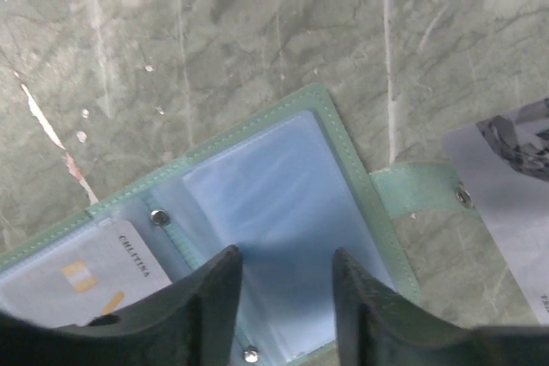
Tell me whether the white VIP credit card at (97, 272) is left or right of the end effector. left
